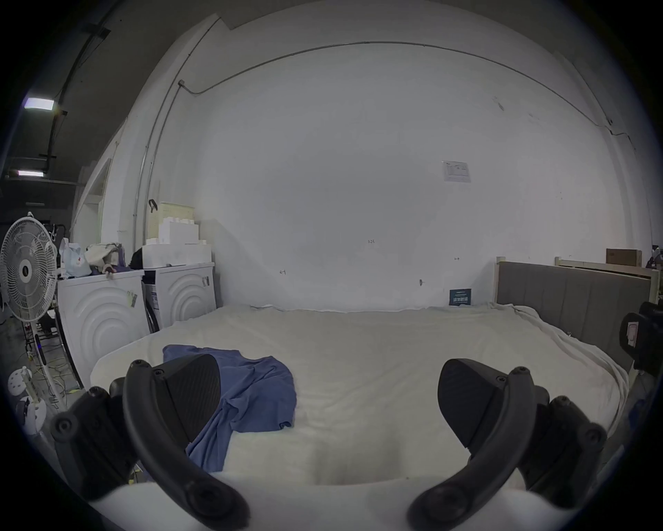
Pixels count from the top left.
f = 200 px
The surface at column 420, row 186 is at a depth of 120 centimeters.
From the lens, the surface at column 439, row 210 is about 119 centimeters away.
For the surface at column 495, row 310 versus the surface at column 419, row 288, closer to the camera is the surface at column 495, row 310.
